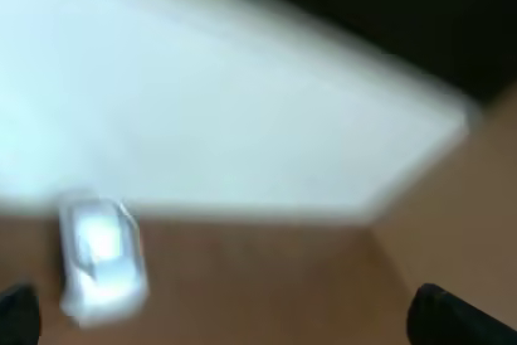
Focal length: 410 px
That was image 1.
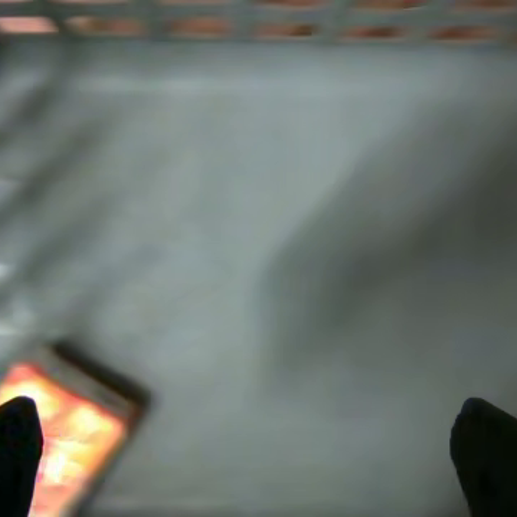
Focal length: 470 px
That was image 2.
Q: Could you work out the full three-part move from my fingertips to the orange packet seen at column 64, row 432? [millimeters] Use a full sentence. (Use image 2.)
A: Getting the fingertips onto the orange packet seen at column 64, row 432 requires moving 76 mm to the left, 81 mm down and 73 mm forward.
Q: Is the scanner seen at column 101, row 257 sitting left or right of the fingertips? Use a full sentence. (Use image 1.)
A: To grasp the scanner seen at column 101, row 257, the jaws have to slide left.
